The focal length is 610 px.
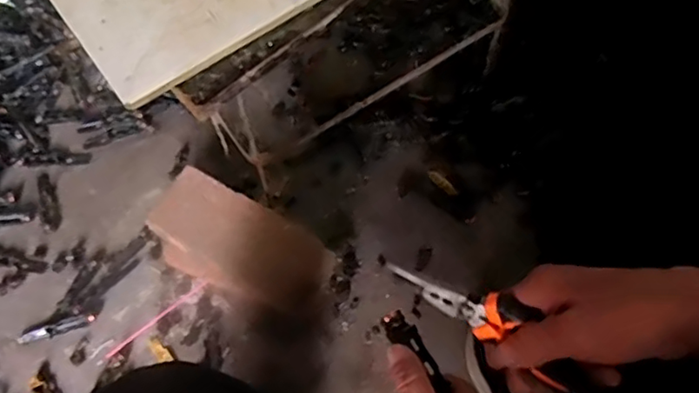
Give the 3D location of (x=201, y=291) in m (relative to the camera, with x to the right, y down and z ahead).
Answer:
(-0.201, 0.129, 0.825)

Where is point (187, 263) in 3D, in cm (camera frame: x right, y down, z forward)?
(-22.3, 9.1, 83.6)

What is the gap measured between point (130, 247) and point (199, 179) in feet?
0.526

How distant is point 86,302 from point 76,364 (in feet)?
0.266

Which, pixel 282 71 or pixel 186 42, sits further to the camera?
pixel 282 71

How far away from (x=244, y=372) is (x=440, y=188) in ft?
1.229

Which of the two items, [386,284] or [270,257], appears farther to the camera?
[386,284]

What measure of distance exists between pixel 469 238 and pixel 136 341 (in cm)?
47.5

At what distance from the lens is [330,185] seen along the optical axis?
2.957ft

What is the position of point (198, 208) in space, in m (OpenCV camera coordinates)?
(-0.194, 0.015, 0.782)

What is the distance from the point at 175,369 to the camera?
1.288 feet

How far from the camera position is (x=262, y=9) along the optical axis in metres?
0.486

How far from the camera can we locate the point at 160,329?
31.82 inches

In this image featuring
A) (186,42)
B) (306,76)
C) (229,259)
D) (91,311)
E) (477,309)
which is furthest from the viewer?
(306,76)

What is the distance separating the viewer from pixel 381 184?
93.1 cm

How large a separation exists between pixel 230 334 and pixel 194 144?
0.291 meters

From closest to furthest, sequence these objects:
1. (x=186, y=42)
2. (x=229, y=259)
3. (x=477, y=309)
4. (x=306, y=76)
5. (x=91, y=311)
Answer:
(x=477, y=309) → (x=186, y=42) → (x=229, y=259) → (x=91, y=311) → (x=306, y=76)

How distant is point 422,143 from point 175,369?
0.594m

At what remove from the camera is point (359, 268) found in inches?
33.09

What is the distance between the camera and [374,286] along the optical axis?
0.828 m

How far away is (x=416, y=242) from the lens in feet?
2.980

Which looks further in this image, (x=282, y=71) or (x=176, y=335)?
(x=282, y=71)

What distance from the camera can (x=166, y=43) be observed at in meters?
0.474
